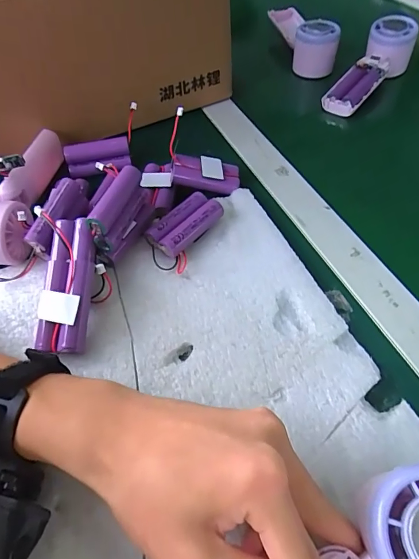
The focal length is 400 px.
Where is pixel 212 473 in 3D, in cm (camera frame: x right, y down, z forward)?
(0.1, 8.0, 17.1)

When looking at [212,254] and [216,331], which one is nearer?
[216,331]

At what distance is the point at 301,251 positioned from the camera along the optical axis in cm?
34.3

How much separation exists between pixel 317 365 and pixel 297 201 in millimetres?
173

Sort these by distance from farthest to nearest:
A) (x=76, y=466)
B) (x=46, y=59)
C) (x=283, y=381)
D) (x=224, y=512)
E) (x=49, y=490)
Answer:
1. (x=46, y=59)
2. (x=283, y=381)
3. (x=49, y=490)
4. (x=76, y=466)
5. (x=224, y=512)

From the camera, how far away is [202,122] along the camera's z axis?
0.47 meters

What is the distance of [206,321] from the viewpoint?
304 millimetres

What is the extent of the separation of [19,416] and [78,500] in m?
0.07

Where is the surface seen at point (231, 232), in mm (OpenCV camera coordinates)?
(19, -42, 353)

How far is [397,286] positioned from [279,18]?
503 mm

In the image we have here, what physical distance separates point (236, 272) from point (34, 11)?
0.998 feet

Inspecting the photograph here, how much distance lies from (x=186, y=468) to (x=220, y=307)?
0.15m

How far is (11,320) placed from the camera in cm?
31.3

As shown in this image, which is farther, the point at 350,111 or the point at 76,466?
the point at 350,111

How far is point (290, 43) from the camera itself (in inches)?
22.63

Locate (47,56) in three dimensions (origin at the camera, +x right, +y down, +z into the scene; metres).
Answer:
(-0.182, -0.250, 0.435)

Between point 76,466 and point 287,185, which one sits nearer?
point 76,466

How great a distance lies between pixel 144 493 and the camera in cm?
17.5

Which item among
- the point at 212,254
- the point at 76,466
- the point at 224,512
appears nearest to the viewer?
the point at 224,512

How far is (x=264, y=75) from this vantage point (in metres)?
0.58

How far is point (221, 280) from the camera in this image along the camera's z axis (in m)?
0.33

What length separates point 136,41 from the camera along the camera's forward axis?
429 mm
